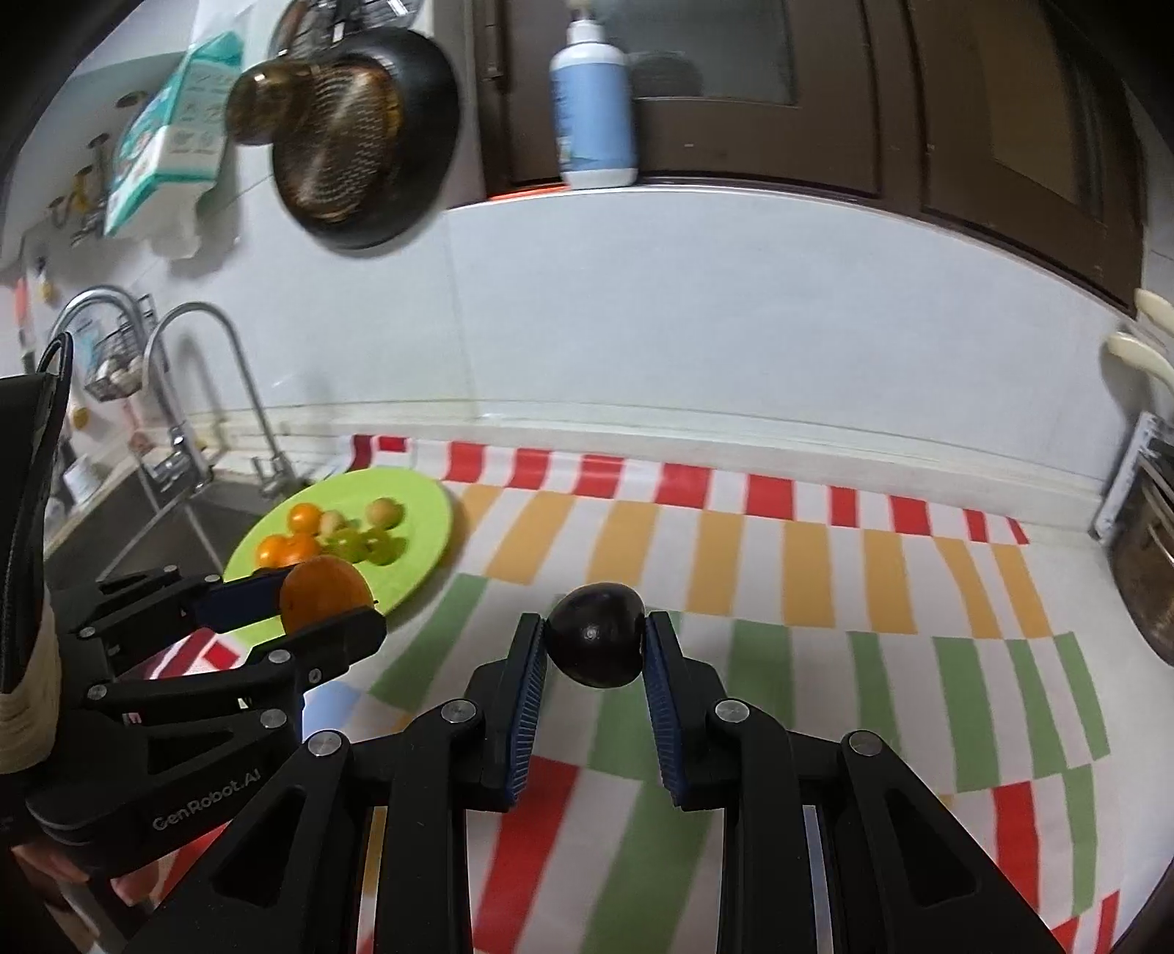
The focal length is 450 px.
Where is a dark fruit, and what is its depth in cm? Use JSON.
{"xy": [593, 634], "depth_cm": 11.0}
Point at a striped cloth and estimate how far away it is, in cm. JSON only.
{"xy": [837, 607], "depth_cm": 26.8}
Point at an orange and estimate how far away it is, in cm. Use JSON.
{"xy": [320, 588], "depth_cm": 14.6}
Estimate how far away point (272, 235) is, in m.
0.34
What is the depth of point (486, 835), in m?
0.17
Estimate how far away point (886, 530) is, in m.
0.32
